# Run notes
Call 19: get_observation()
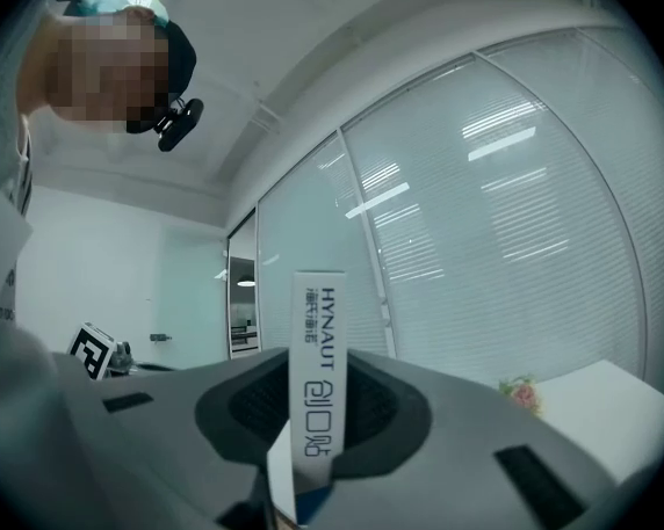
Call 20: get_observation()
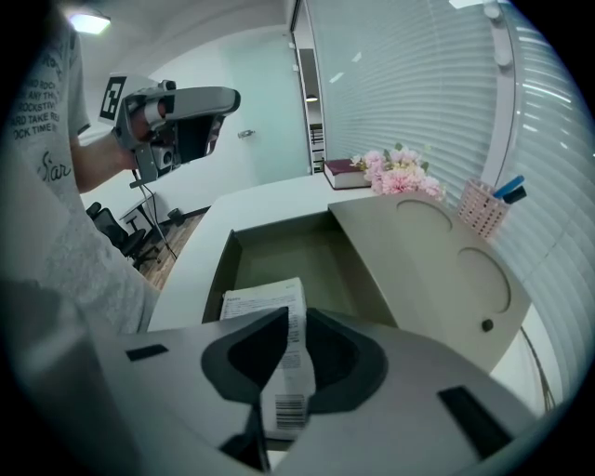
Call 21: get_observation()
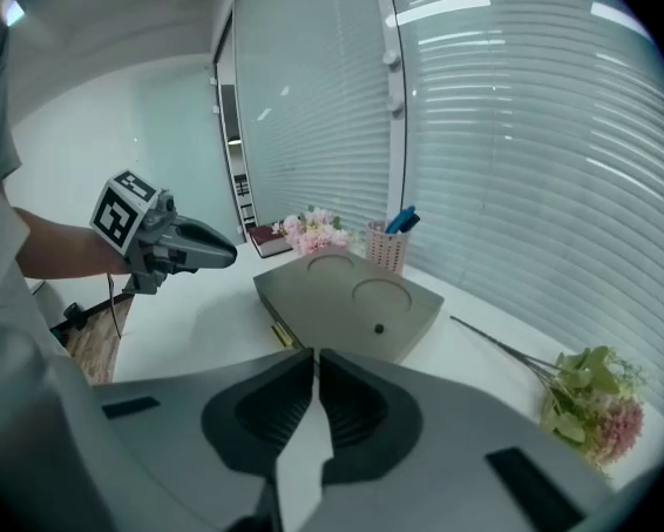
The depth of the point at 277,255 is eighteen inches.
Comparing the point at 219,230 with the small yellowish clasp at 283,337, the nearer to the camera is the small yellowish clasp at 283,337.
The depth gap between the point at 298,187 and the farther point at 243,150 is twelve inches.
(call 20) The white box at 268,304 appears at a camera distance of five inches.
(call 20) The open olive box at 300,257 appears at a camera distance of eight inches.
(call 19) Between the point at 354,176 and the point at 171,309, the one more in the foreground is the point at 354,176.
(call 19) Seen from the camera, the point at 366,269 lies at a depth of thirty-four inches.
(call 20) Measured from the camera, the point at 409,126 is eleven inches away.
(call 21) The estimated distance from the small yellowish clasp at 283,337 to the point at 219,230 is eighty-four inches.
